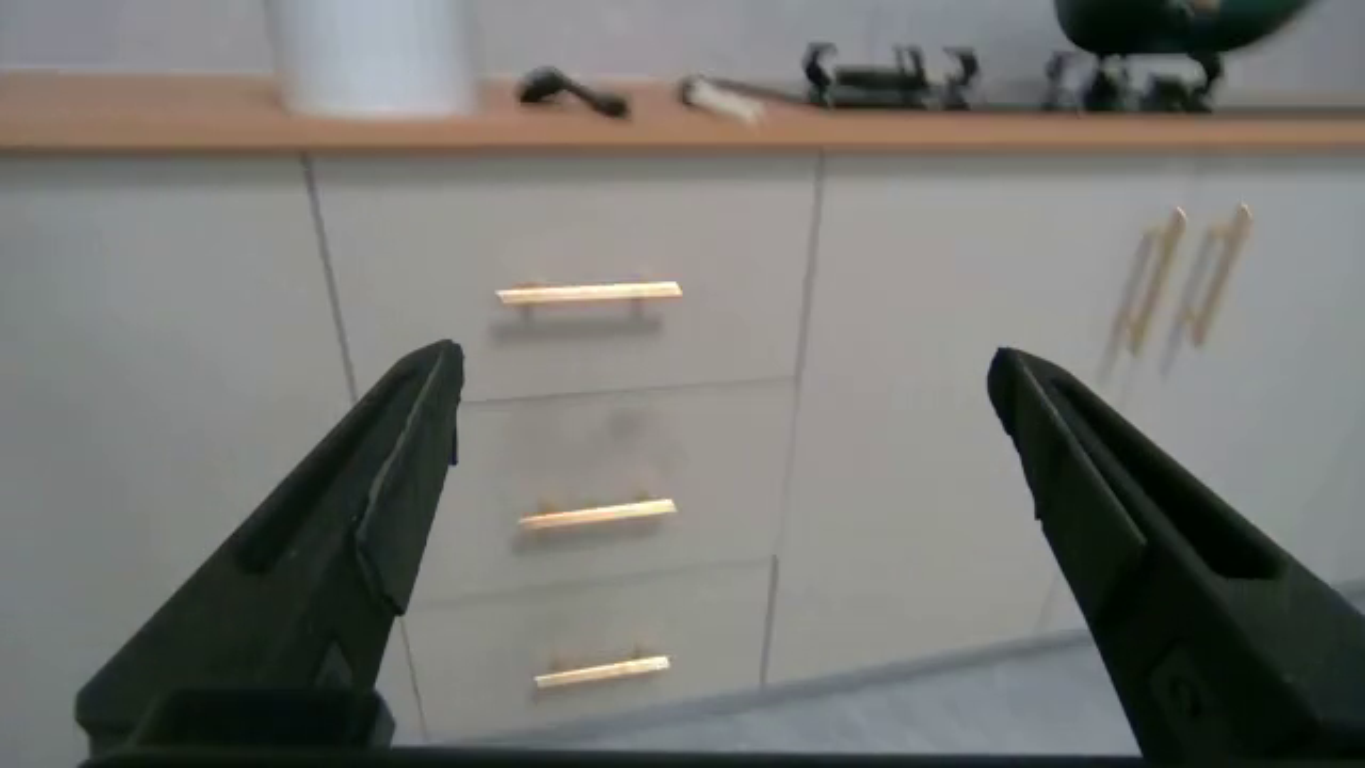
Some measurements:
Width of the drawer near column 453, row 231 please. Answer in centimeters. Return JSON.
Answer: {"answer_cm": 20.1}
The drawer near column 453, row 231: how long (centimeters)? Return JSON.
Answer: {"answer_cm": 39.0}
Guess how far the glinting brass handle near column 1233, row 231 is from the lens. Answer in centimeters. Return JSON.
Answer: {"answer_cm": 73.8}
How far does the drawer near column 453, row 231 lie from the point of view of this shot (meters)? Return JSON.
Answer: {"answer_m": 0.540}
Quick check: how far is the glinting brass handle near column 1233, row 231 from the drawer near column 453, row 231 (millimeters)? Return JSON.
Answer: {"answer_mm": 790}
